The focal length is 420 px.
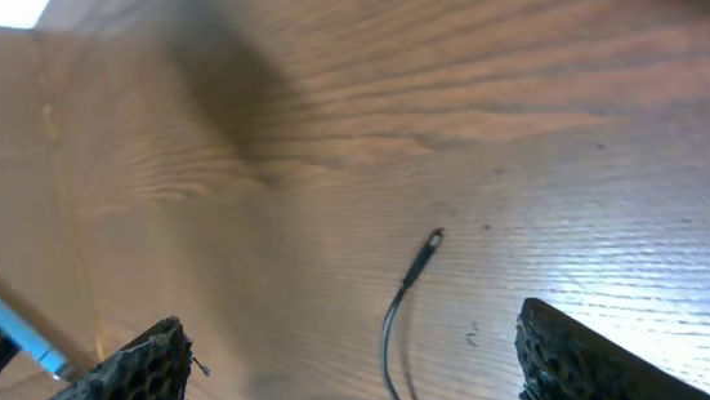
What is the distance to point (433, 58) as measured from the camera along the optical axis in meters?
0.237

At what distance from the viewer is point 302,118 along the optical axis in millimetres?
315

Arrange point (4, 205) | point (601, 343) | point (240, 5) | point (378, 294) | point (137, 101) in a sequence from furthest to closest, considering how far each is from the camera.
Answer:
point (4, 205)
point (137, 101)
point (240, 5)
point (378, 294)
point (601, 343)

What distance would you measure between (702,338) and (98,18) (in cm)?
65.9

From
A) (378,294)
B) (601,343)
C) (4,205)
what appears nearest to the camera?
(601,343)

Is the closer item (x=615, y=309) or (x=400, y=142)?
(x=615, y=309)

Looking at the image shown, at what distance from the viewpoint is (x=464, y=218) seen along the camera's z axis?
245 mm

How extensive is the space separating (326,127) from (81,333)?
2.448 ft

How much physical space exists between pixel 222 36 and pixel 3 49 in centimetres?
60.8

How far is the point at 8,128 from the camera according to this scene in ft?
2.277

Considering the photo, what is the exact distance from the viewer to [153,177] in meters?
0.502

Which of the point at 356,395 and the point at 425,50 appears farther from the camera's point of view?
the point at 356,395

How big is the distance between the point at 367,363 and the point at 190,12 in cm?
35.1

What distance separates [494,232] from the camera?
23.6 cm

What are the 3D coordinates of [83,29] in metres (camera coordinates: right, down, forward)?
(-0.382, -0.240, 0.561)

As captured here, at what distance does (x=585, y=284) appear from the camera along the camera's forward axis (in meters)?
0.210

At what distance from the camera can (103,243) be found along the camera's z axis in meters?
0.671

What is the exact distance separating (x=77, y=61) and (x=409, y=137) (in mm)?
587

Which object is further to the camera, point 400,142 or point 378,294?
point 378,294

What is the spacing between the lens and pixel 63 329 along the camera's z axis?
2.455 feet

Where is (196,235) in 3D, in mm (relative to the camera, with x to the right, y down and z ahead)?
(-176, 39, 458)

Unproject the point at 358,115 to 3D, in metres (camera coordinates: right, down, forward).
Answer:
(0.002, -0.057, 0.280)

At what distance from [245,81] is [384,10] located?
150 mm
